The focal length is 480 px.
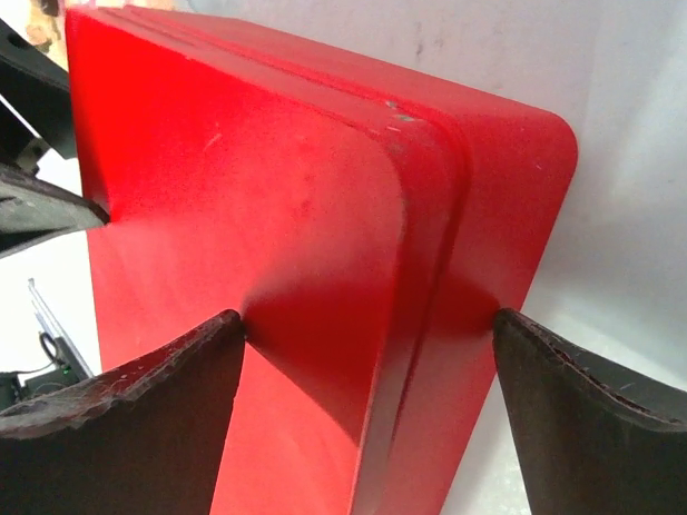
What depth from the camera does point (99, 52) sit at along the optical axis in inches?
7.38

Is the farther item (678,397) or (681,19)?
(681,19)

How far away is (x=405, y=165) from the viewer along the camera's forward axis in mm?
90

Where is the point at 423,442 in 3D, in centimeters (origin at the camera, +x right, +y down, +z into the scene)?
(2.5, 5.8, 14.8)

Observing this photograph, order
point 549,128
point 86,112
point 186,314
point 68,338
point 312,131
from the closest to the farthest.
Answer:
point 312,131 < point 549,128 < point 186,314 < point 86,112 < point 68,338

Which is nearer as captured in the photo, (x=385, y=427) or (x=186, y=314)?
(x=385, y=427)

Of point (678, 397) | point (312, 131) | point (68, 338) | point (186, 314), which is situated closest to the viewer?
point (678, 397)

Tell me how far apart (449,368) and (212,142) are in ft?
0.304

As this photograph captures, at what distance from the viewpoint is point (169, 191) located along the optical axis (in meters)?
0.168

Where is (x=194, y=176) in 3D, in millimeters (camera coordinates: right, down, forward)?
(-46, -25, 151)

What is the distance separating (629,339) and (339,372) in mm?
85

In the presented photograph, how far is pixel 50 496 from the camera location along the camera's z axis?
6.3cm

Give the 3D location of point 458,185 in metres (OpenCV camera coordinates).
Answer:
(0.023, -0.015, 0.096)

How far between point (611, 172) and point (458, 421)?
0.095 m

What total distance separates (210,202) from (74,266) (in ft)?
1.868

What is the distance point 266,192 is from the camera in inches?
4.82

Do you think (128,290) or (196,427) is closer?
(196,427)

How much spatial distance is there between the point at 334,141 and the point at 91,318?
2.015ft

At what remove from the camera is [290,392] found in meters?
0.137

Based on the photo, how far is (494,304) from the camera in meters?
0.137

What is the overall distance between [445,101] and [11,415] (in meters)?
0.107

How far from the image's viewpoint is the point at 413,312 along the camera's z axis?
0.105m

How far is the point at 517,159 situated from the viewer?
111 millimetres
